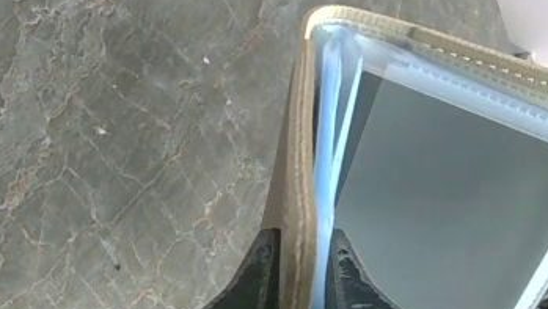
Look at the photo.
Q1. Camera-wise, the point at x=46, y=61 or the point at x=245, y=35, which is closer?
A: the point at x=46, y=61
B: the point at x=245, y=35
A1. A: the point at x=46, y=61

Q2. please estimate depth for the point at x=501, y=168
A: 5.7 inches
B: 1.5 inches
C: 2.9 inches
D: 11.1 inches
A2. A: 5.7 inches

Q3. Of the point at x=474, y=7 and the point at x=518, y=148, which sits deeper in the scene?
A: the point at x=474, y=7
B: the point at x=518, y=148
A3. A: the point at x=474, y=7

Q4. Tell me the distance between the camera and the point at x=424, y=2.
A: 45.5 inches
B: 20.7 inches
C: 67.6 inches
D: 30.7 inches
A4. B: 20.7 inches

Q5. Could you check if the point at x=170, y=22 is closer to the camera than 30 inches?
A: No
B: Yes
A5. B: Yes

